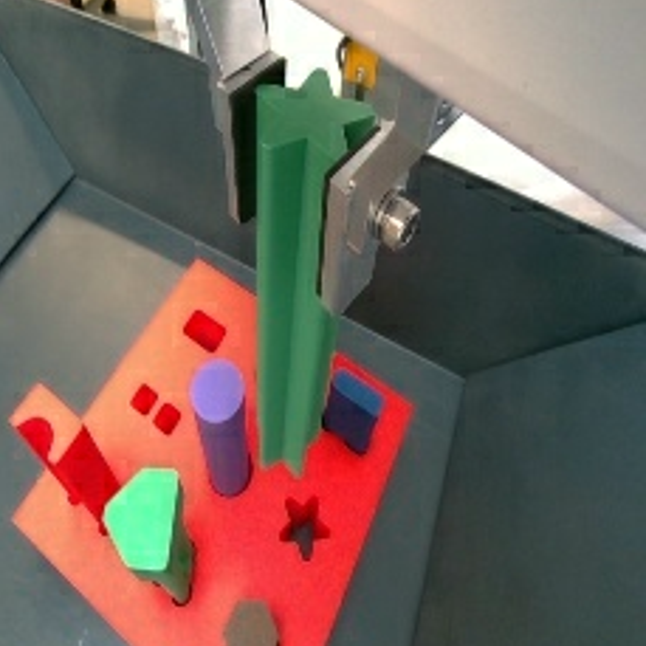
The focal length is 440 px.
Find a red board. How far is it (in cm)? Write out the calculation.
Pixel: (244, 551)
Edges: (93, 407), (345, 582)
Size in the image = sqrt((345 - 93)^2 + (582 - 407)^2) = 307 px
Real size: about 22.6 cm
Depth = focal length * real size / size in the image = 440 * 22.6 / 307 = 32.4 cm
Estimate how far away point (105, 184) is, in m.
0.536
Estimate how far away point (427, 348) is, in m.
0.444
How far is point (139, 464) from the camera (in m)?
0.347
